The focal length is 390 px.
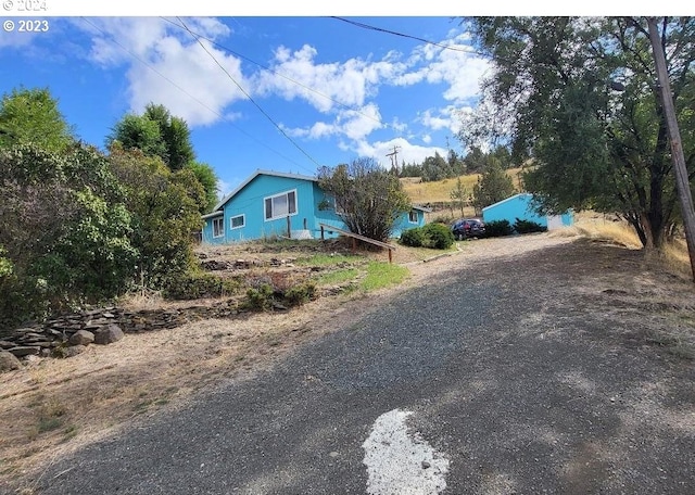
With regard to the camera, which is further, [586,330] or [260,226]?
[260,226]

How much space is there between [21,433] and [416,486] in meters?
4.04

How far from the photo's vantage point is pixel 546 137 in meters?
9.52

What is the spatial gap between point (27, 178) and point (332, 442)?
7989 millimetres

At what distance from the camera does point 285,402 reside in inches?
157

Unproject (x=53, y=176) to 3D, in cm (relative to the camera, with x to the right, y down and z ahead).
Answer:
(-581, -141, 773)

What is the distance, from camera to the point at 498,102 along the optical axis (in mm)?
10977

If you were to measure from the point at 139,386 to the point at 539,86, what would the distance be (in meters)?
11.1

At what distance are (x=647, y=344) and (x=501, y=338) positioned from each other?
153cm

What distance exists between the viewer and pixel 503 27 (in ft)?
33.6

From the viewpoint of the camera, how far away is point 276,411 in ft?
12.4

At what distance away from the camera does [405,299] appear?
26.1ft

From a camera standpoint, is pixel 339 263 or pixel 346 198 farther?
pixel 346 198

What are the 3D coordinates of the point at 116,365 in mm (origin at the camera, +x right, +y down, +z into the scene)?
(-3502, 1788, 5934)

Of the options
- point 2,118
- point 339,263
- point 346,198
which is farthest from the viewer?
point 2,118

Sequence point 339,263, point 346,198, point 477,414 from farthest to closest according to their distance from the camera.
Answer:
1. point 346,198
2. point 339,263
3. point 477,414

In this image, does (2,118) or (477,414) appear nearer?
(477,414)

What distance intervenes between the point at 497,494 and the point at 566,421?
3.42ft

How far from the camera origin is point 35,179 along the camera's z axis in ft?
24.8

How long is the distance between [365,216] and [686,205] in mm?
9436

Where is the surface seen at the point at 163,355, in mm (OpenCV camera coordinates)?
(-2918, 1713, 6199)

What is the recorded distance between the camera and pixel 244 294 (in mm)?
8688

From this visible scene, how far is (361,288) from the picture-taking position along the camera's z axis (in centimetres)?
920
